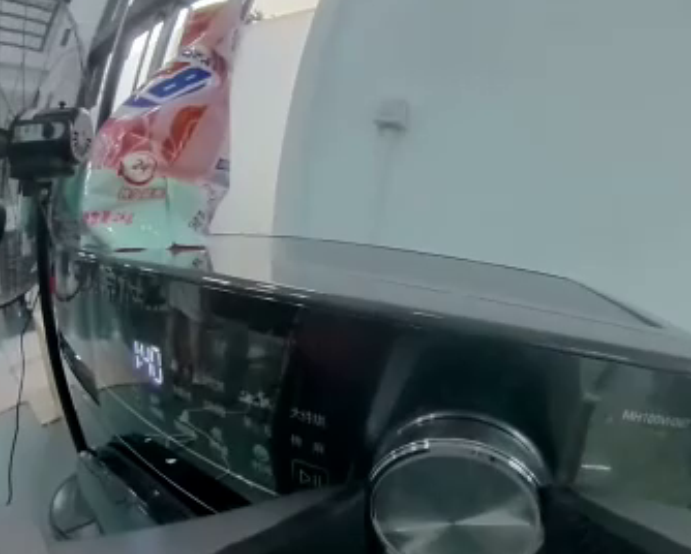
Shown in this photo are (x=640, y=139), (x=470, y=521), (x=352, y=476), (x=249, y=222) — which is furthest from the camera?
(x=249, y=222)

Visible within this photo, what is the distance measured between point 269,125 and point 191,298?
5.395 ft

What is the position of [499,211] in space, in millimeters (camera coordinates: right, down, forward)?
(400, -189, 775)

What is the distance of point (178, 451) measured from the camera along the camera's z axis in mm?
146

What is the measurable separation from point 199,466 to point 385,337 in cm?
11.8

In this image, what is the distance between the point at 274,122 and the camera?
1.551 m

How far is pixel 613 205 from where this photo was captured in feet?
2.007

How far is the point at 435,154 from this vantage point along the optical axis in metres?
0.858

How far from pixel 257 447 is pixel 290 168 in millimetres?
1101

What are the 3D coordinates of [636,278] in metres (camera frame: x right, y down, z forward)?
(0.735, -0.028, 0.586)

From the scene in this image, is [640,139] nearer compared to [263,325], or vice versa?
[263,325]

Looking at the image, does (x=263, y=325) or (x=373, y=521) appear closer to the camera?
(x=373, y=521)

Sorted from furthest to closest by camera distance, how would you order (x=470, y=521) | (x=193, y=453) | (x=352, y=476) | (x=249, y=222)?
(x=249, y=222), (x=193, y=453), (x=352, y=476), (x=470, y=521)

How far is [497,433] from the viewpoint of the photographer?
7.7cm

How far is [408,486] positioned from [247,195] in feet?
5.625

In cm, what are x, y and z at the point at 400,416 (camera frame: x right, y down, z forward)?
(1.6, 4.5, 9.3)

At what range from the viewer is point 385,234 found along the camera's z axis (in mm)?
958

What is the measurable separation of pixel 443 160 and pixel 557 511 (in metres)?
0.910

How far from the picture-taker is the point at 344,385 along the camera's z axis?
0.336 feet

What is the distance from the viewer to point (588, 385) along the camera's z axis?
0.070 metres

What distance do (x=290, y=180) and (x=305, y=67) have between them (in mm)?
406

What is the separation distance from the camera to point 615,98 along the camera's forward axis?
585 millimetres

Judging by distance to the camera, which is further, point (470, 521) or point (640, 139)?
point (640, 139)
